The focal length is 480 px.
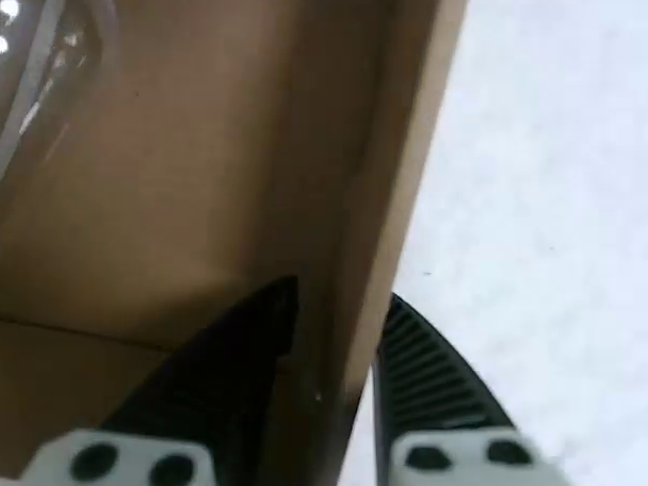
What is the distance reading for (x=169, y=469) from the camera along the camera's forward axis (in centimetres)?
7.5

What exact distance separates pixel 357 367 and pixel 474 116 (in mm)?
86

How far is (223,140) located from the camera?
0.14m

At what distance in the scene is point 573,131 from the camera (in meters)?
0.14

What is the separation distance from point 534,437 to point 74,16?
0.19m

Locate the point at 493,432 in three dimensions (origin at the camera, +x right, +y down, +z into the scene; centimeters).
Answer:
(2.8, 3.1, 8.1)

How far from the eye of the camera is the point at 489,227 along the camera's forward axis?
0.490ft

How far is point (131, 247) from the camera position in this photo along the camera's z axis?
0.14 metres

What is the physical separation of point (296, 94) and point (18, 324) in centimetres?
10.3

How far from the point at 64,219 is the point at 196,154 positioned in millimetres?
42

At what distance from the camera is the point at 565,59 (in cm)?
13.9

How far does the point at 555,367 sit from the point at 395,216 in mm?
103

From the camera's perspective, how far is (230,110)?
0.13m

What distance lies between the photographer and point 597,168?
0.15 metres

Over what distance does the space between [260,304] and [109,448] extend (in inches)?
2.03

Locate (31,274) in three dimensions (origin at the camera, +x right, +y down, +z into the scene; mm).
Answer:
(-84, 9, 138)

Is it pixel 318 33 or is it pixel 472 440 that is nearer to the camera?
pixel 472 440

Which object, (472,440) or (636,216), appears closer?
(472,440)

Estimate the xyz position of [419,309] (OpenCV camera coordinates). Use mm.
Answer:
(30, 21, 154)

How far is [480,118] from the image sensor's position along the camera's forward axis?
0.14 metres
